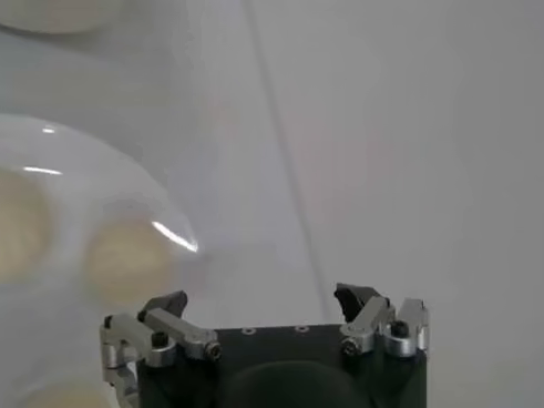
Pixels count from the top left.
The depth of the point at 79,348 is 27.3 cm.
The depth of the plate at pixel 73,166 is 30.6 cm.
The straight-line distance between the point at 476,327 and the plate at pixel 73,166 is 46.2 cm.
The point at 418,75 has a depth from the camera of 46.4 cm.
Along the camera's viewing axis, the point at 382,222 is 50.4 cm out.
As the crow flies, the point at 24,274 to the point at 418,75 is 46.6 cm.
